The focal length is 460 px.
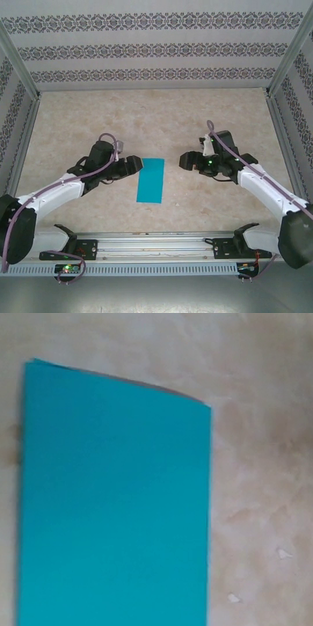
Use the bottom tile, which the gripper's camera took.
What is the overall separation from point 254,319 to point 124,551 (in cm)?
16.6

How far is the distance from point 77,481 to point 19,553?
1.48 inches

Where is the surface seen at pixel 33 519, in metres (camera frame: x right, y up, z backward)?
(-0.047, -0.020, -0.179)

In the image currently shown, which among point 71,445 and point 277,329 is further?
point 277,329

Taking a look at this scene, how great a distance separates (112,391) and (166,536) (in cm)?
7.2

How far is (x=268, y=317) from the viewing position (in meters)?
0.290

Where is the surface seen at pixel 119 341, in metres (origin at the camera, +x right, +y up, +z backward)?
(-0.017, 0.057, -0.214)

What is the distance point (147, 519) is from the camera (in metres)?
0.214

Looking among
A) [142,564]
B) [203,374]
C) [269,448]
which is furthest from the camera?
[269,448]

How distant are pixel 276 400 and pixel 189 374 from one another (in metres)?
0.076

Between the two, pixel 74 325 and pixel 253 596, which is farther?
pixel 253 596

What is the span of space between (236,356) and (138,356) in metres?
0.073

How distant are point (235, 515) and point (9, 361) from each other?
141 mm

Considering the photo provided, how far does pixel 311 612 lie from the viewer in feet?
0.969

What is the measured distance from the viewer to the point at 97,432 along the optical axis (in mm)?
201

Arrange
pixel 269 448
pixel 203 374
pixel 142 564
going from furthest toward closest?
1. pixel 269 448
2. pixel 203 374
3. pixel 142 564

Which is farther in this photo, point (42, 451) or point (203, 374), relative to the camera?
point (203, 374)

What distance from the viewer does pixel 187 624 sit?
222 millimetres

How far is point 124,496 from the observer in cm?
20.7

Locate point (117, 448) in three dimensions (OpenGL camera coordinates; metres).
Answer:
(-0.017, 0.009, -0.208)

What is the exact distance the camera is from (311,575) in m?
0.299

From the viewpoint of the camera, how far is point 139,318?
22.4 cm

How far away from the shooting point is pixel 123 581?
0.202m
